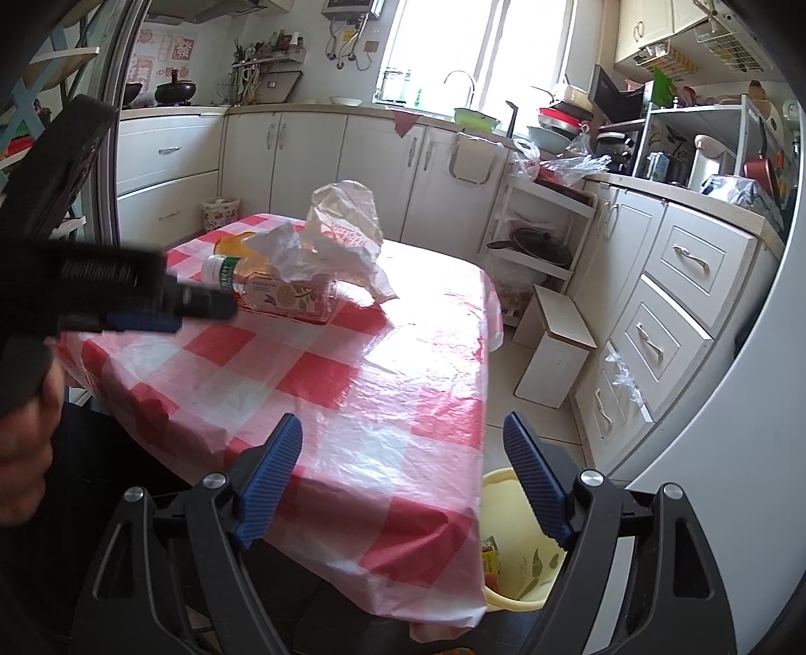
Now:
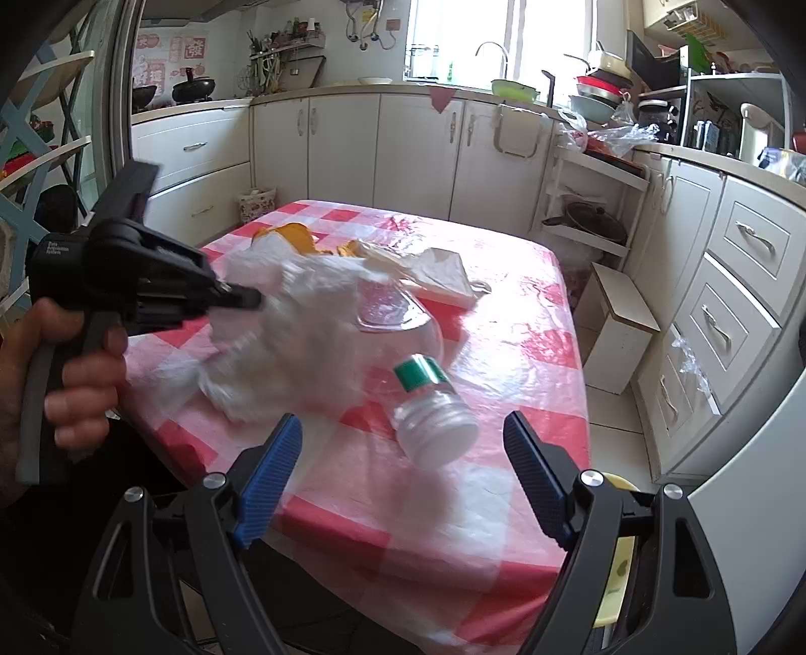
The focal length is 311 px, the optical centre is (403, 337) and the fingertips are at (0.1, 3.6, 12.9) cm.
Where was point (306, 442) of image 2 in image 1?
[247, 402]
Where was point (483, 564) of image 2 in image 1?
[377, 496]
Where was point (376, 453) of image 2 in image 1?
[300, 411]
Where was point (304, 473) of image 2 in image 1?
[243, 422]
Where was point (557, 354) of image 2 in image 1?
[466, 350]
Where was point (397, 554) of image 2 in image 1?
[309, 483]
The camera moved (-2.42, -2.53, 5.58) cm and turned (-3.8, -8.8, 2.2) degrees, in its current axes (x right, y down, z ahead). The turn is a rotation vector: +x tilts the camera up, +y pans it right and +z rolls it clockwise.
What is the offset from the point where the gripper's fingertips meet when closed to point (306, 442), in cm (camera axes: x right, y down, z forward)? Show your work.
In image 1: (247, 402)
Lens distortion: significant, but it mostly cancels in the depth
With the camera's turn undone = (247, 402) rotated by (3.8, 8.8, -2.2) degrees = (306, 382)
Shift in y = 382 - 442 = -60 px
Pixels from centre = 382 - 337 = 45 px
Depth = (focal length * move down - pixels from centre * move ahead) / shift = (311 * (-2.53) - 45 * 5.58) / (-60) = (-786.83 - 251.1) / (-60) = -1037.93 / (-60) = 17.3 cm
Right of the camera ≈ -5.8 cm
Down from the camera ≈ 6.4 cm
From the fingertips = (right, down, depth) - fingertips = (-5.8, 6.4, 17.3) - (0.1, 3.6, 12.9) = (-5.9, 2.8, 4.4) cm
Is that point where the fingertips would close? no
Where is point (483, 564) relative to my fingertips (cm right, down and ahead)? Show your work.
In image 1: (377, 496)
Lens distortion: too large to triangulate
Estimated depth ≈ 11.5 cm
Right of the camera ≈ 3.9 cm
Down from the camera ≈ 10.8 cm
From the fingertips = (right, down, depth) - fingertips = (3.9, 10.8, 11.5) - (0.1, 3.6, 12.9) = (3.8, 7.2, -1.4) cm
Is that point where the fingertips would close? no
